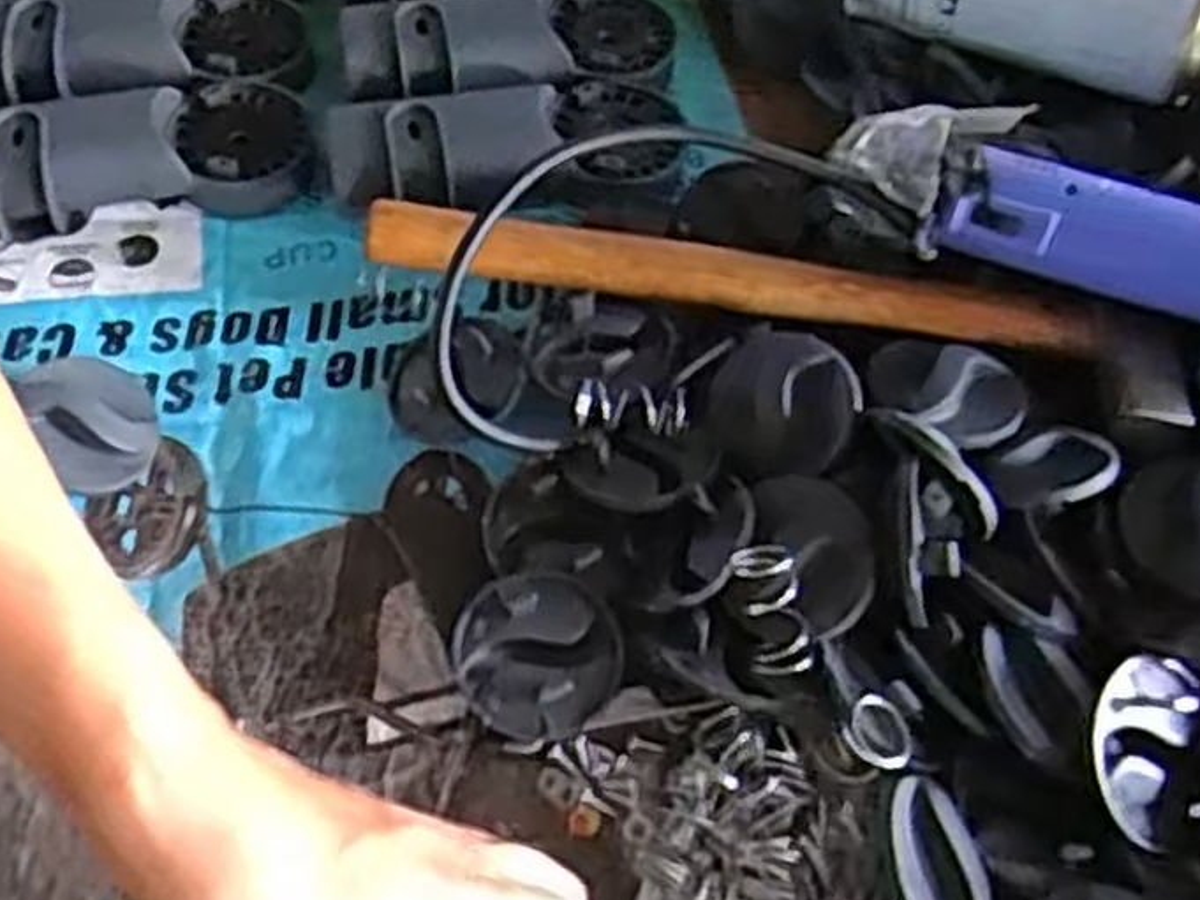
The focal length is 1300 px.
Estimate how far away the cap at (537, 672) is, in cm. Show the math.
Edges: (537, 572), (537, 749)
Real size ≈ 6.1 cm
Size in the image = 749 - 572 = 177 px
Distance from the camera = focal length · real size / size in the image = 1300 · 6.1 / 177 = 44.8 cm
